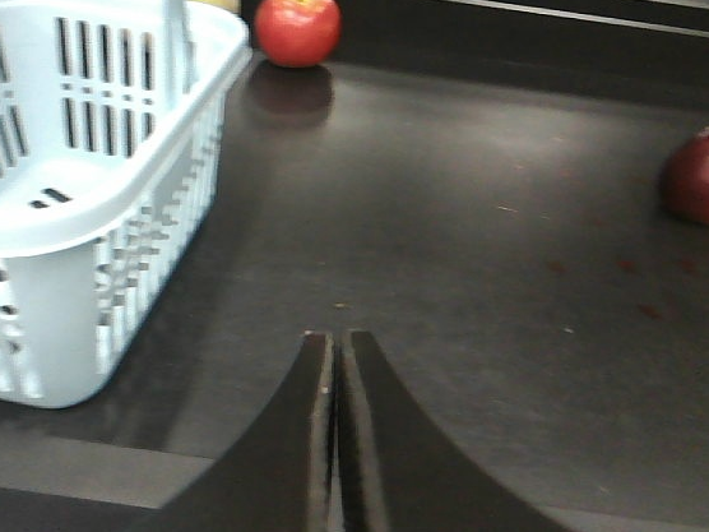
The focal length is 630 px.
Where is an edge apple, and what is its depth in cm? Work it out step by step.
Position in the image: (705, 176)
Opposite edges: (700, 132), (700, 223)
Size in pixels = 223 - 132 = 91 px
Physical size ~ 8.2 cm
Distance from the camera = focal length * physical size / size in pixels = 630 * 8.2 / 91 = 56.8 cm
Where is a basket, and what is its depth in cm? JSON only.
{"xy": [56, 305], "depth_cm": 30.2}
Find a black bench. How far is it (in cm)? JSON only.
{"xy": [463, 267], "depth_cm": 50.3}
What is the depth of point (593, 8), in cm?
92.1
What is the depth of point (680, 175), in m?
0.56
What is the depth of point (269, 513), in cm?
6.3
